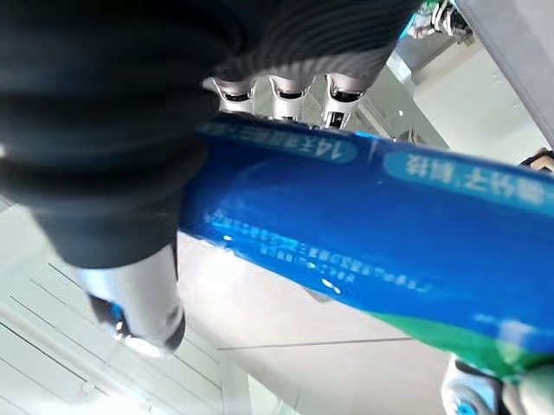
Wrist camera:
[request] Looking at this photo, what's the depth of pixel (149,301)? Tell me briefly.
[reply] About 0.078m from the camera.
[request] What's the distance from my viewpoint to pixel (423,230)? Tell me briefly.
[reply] Estimated at 0.070m.
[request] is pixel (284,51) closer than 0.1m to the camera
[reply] yes
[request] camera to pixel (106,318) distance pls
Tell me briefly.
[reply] Looks like 0.081m.
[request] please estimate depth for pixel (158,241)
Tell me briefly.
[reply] Looks like 0.071m.
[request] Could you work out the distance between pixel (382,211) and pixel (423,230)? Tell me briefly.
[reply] Approximately 0.011m.
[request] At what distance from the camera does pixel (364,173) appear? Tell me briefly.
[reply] Depth: 0.079m.
